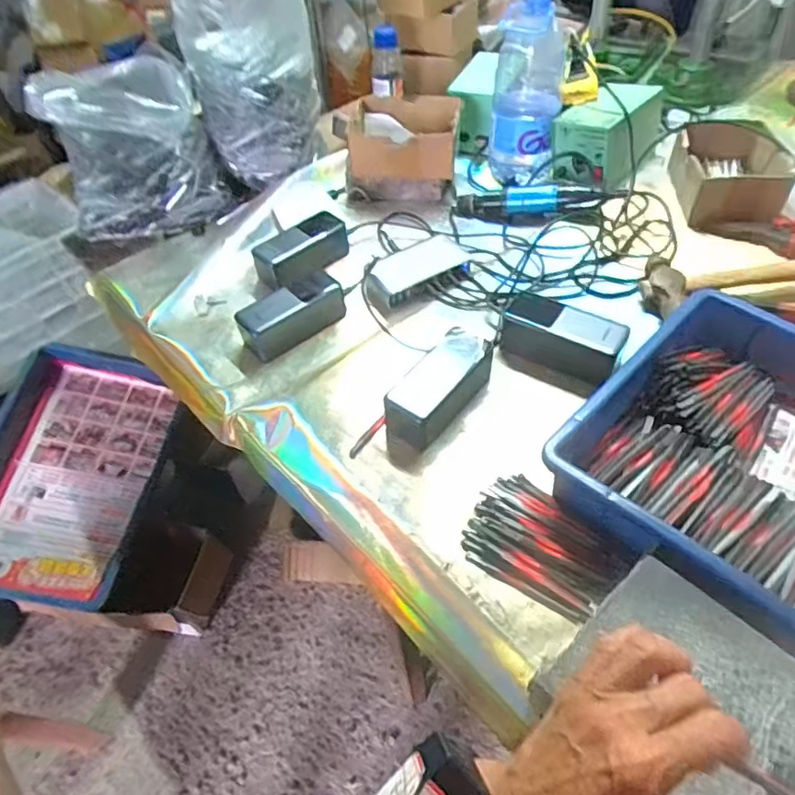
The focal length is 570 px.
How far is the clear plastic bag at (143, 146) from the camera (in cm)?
77.2
